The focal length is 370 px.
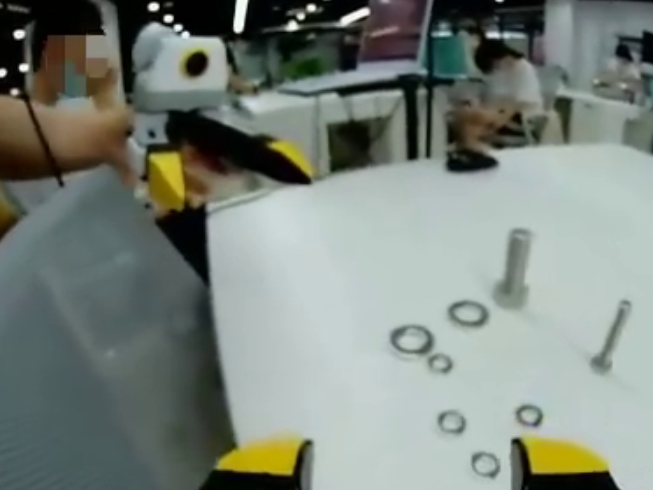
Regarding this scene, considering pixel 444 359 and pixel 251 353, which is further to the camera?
pixel 251 353

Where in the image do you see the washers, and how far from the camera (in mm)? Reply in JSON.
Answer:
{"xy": [453, 420], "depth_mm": 199}

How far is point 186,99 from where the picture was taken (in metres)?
0.284

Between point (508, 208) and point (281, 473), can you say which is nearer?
point (281, 473)

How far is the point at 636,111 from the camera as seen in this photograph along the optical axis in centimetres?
196.9

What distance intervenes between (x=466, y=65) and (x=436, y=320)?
6.735ft

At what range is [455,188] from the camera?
54.6 centimetres

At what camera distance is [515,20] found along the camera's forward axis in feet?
13.089

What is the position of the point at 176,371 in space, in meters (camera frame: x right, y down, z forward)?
(-0.123, 0.096, 0.268)

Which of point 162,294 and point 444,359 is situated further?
point 162,294

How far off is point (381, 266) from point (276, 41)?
15.550 ft

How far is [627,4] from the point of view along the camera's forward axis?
8.734 feet

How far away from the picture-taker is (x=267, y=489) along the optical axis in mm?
76

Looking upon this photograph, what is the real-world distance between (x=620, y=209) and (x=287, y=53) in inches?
181.82

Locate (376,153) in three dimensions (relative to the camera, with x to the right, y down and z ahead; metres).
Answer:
(0.291, -0.558, 2.210)

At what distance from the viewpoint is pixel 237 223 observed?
20.33 inches

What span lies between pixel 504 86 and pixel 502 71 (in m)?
0.112

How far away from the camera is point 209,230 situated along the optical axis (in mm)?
512
